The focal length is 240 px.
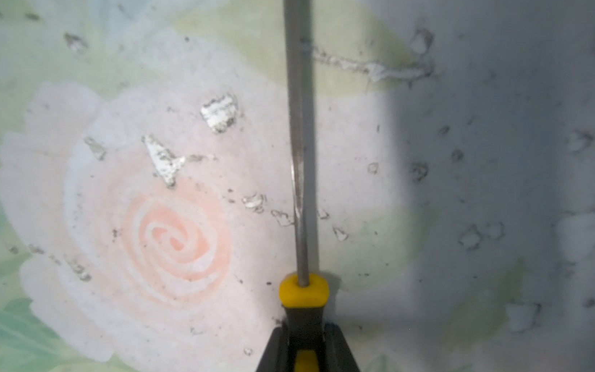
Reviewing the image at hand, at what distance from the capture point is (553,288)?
0.090 m

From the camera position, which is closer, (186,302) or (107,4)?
(107,4)

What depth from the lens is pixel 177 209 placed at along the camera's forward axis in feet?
0.272

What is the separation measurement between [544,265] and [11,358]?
0.723 ft

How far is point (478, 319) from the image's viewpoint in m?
0.095

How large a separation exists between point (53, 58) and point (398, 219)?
0.113 m

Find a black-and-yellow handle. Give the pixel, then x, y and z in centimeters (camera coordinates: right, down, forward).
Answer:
(304, 292), at (0.2, 3.5, 8.3)

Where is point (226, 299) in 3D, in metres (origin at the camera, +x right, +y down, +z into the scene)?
(-0.027, 0.041, 0.093)

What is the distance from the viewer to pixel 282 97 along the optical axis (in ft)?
0.238

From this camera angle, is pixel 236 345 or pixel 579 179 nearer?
pixel 579 179

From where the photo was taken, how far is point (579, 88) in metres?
0.070

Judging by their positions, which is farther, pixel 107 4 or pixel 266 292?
pixel 266 292

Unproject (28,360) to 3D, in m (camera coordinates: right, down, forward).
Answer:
(-0.118, 0.071, 0.105)

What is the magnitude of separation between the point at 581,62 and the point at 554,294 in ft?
0.252

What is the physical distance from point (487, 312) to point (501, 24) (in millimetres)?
93

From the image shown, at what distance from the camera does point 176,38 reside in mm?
69

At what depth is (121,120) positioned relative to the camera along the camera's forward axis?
7.5 cm

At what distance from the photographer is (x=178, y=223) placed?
0.084 m
